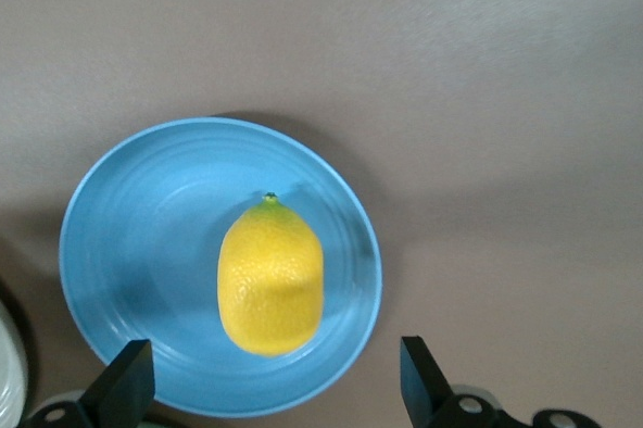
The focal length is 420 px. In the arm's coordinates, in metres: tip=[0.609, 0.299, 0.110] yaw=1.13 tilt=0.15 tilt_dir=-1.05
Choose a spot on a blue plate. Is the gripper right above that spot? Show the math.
Blue plate: at (154, 208)
Going straight down, the gripper lands at: (292, 282)
Offset right in the image ≈ -0.092 m
Offset up in the image ≈ 0.024 m
Image right, in the arm's axes = (cos(yaw), sin(yaw)) = (cos(1.13), sin(1.13)) = (0.427, 0.904)
Image up, in the arm's axes = (-sin(yaw), cos(yaw)) = (-0.904, 0.427)
Move = offset right · image right + offset up · image up = -0.092 · (0.427, 0.904) + 0.024 · (-0.904, 0.427) = (-0.061, -0.073) m
Target = tip + move = (0.609, 0.299) + (-0.061, -0.073) = (0.548, 0.226) m
Distance to move = √((-0.061)² + (-0.073)²) = 0.095 m
Lined up (within 0.02 m)? 0.095 ≥ 0.02, so no
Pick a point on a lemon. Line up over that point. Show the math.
Lemon: at (270, 259)
Going straight down, the gripper lands at: (292, 282)
Offset right in the image ≈ -0.011 m
Offset up in the image ≈ 0.011 m
Image right, in the arm's axes = (cos(yaw), sin(yaw)) = (cos(1.13), sin(1.13)) = (0.427, 0.904)
Image up, in the arm's axes = (-sin(yaw), cos(yaw)) = (-0.904, 0.427)
Move = offset right · image right + offset up · image up = -0.011 · (0.427, 0.904) + 0.011 · (-0.904, 0.427) = (-0.015, -0.005) m
Target = tip + move = (0.609, 0.299) + (-0.015, -0.005) = (0.594, 0.294) m
Distance to move = √((-0.015)² + (-0.005)²) = 0.016 m
Lined up to begin with (within 0.02 m)? 0.016 < 0.02, so yes
